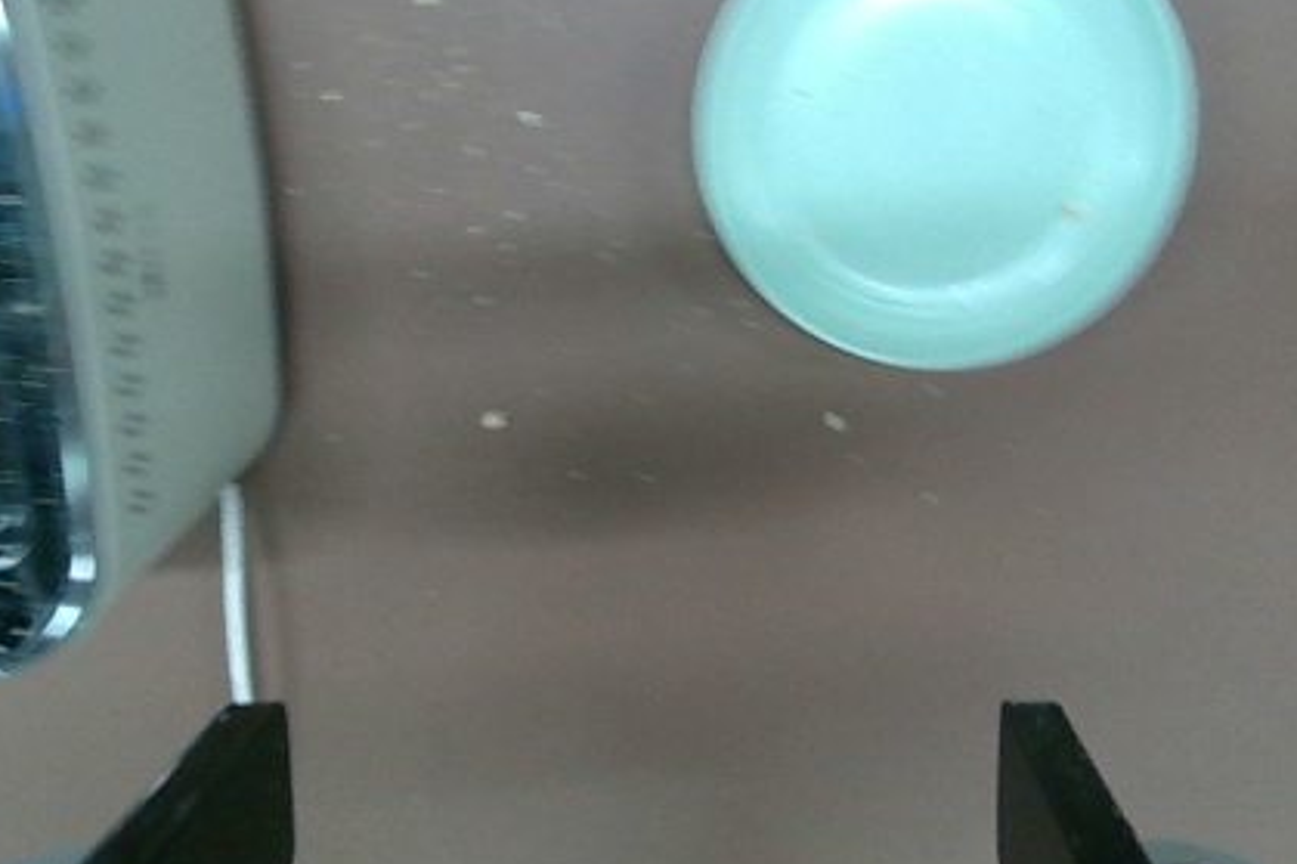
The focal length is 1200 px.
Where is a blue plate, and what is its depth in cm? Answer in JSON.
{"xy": [945, 97], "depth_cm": 49.9}
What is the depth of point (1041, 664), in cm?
56.5
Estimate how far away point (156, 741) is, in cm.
56.6
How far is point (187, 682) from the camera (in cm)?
55.8
